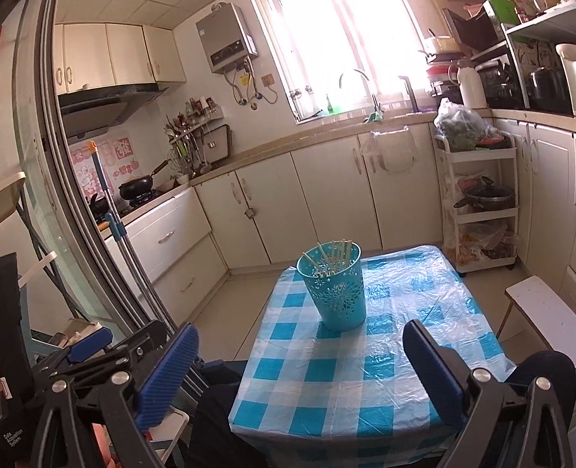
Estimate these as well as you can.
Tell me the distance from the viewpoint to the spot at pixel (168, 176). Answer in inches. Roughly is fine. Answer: about 81 inches
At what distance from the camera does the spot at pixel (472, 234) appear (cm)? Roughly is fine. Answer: about 98 centimetres
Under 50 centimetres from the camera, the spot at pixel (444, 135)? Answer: no
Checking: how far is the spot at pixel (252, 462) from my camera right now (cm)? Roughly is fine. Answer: about 29 centimetres
